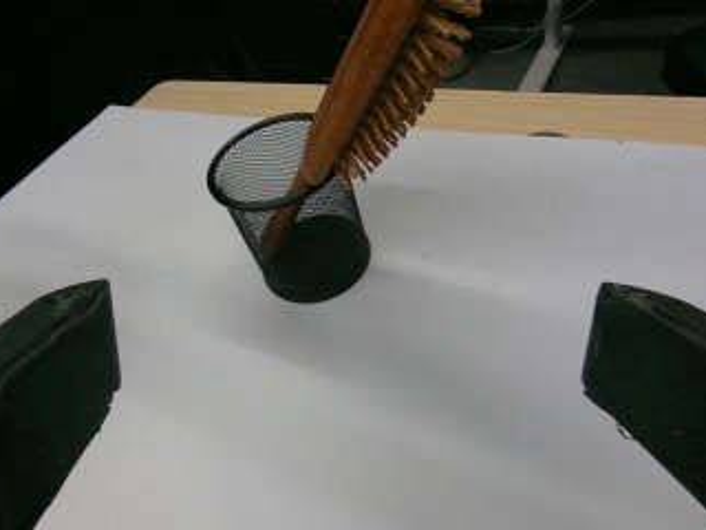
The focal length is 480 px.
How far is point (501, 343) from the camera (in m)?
0.28
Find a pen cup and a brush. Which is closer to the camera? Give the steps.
Pen cup: pixel (314, 263), depth ≈ 30.9 cm
Brush: pixel (402, 51), depth ≈ 18.7 cm
Compare the depths: 18.7 < 30.9
Closer to the camera: brush
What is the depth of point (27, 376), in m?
0.06
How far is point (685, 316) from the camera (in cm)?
6.6
